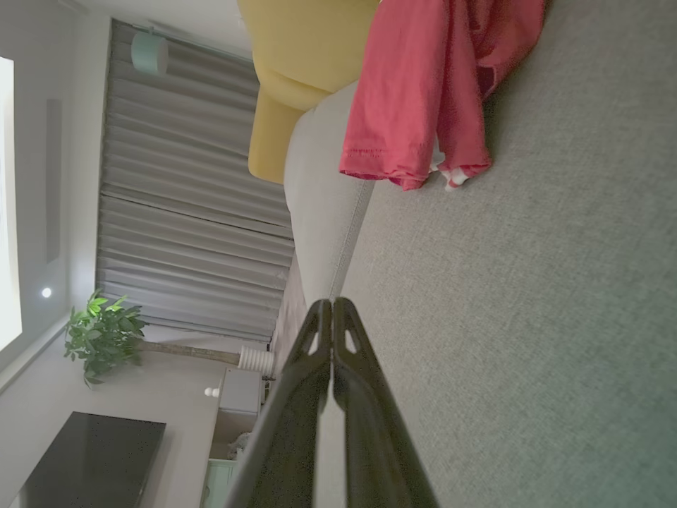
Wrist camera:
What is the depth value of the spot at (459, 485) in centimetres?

16

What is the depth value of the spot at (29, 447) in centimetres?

226

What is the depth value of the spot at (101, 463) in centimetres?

223

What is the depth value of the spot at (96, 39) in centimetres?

311

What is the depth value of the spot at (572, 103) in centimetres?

16

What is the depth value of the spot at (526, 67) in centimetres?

19

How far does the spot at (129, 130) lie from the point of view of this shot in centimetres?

340

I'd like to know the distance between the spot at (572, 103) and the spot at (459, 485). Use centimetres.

19

